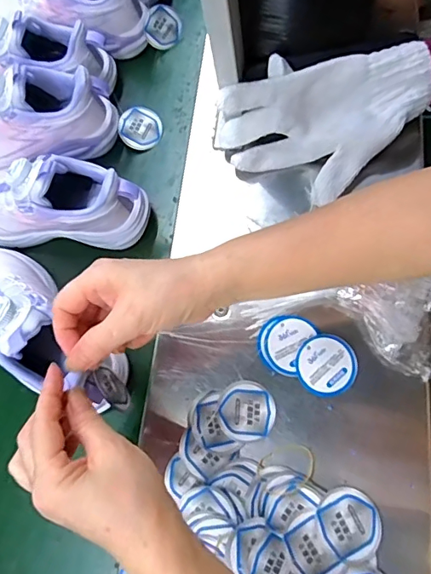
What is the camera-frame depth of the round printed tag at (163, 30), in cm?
58.7
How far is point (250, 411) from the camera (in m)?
0.40
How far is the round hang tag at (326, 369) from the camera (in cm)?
40.9
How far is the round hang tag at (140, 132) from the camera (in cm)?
54.8
